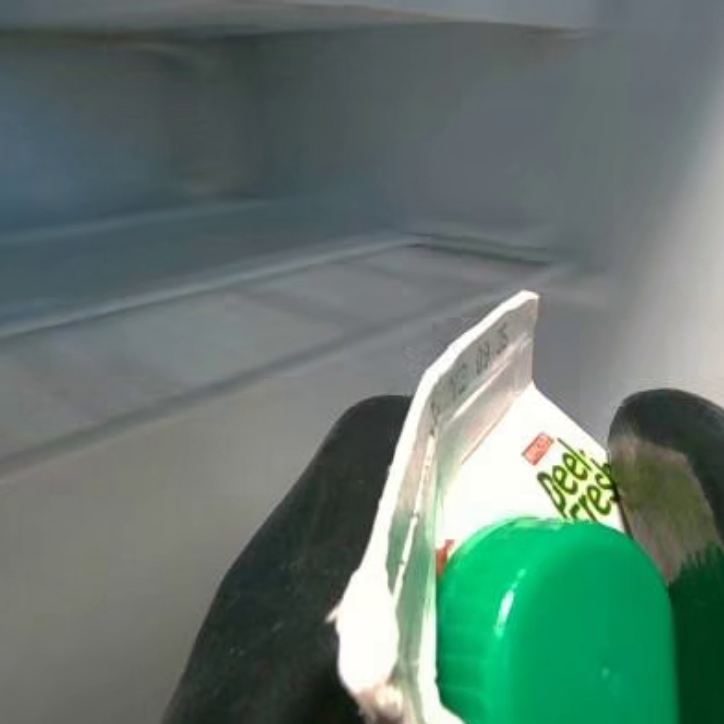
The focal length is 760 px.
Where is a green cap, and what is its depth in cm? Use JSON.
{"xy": [555, 610], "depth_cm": 6.7}
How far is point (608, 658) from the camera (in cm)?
6.8
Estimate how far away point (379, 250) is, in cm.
37.2
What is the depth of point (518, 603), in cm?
6.6
